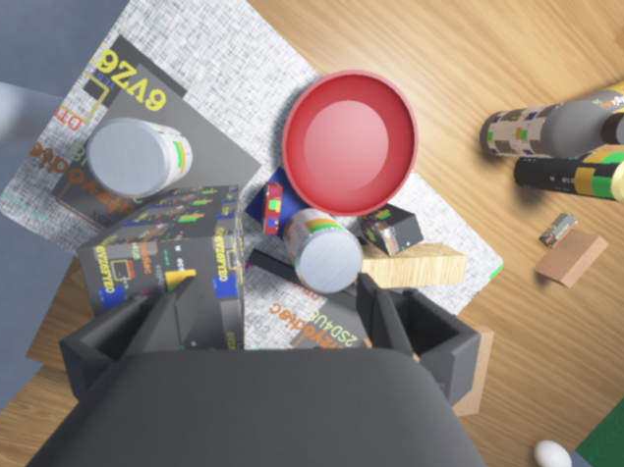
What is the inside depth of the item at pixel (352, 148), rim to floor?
about 21 mm

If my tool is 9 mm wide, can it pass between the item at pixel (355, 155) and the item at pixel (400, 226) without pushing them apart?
no

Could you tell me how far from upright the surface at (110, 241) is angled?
about 1 deg

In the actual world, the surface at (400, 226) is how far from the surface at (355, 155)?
about 114 mm

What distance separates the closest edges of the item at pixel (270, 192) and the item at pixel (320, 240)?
about 14 mm

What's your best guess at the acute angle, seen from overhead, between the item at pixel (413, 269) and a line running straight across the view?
about 2 deg

